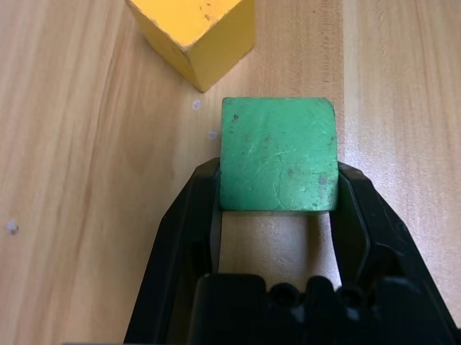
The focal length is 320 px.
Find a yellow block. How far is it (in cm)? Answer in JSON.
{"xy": [193, 9], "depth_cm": 12.3}
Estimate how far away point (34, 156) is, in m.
0.15
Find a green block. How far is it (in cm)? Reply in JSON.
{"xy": [279, 161], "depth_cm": 10.1}
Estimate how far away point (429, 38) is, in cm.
15.7
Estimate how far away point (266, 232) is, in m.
0.14
